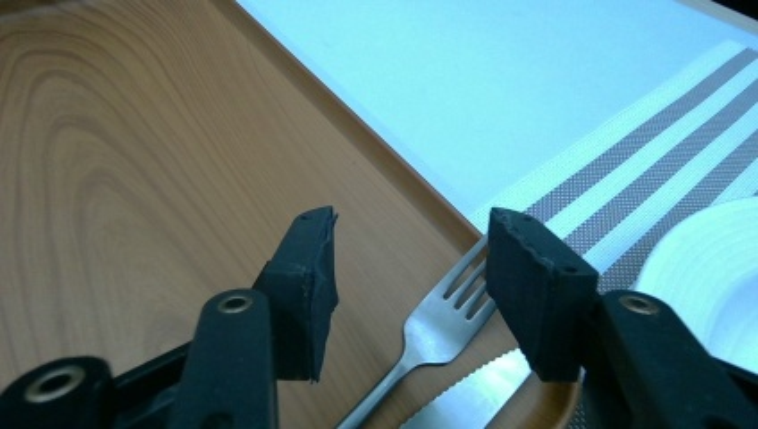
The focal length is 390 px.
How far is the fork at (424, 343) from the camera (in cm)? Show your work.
Actual size ≈ 2.0 cm
Opposite edges: (404, 324), (445, 362)
Size in pixels = √((445 − 404)² + (362 − 324)²) = 56 px
Distance from the camera = focal length × actual size ÷ size in pixels = 390 × 2.0 ÷ 56 = 13.9 cm
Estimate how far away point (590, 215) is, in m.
0.197
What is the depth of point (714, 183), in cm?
21.5
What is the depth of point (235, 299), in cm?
7.1
